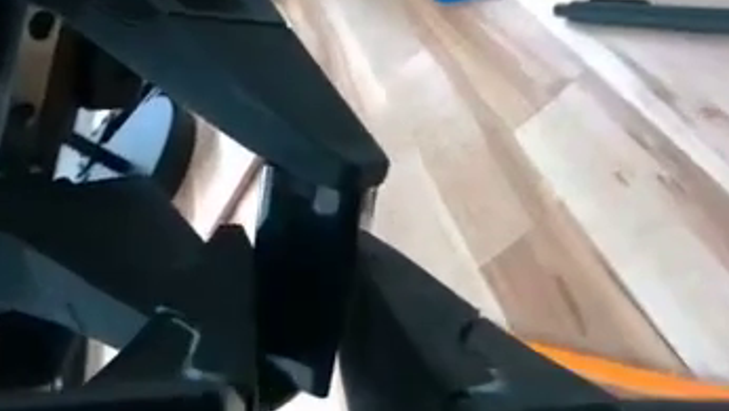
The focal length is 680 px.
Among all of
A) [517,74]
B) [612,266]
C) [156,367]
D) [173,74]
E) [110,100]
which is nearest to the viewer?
[156,367]

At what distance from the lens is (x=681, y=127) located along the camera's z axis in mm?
272

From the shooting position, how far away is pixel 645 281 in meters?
0.26

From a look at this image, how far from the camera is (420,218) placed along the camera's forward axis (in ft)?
1.13

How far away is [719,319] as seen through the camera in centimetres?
23.4

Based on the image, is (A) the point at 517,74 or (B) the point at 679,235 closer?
(B) the point at 679,235

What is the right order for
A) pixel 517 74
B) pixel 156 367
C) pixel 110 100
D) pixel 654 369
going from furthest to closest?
1. pixel 517 74
2. pixel 654 369
3. pixel 110 100
4. pixel 156 367

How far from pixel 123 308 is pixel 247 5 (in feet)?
0.19

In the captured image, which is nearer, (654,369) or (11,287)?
(11,287)

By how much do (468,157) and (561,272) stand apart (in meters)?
0.08

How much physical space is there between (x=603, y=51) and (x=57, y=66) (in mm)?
249

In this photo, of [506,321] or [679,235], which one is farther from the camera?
[506,321]

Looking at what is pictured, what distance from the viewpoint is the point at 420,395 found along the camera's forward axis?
0.228 ft

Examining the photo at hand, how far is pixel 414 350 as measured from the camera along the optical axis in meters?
0.07

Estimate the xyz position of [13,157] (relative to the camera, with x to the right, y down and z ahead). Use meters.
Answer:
(-0.073, -0.010, 0.133)

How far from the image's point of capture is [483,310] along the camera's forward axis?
29.5 cm

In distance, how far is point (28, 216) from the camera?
0.13 m

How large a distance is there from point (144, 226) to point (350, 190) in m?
0.06

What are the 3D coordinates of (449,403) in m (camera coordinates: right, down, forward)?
(0.007, 0.017, 0.062)

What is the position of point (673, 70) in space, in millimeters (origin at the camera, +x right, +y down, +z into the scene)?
(119, -54, 285)

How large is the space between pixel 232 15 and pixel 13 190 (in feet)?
0.20

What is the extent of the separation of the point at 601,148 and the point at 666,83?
35 mm

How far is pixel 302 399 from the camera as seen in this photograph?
343mm
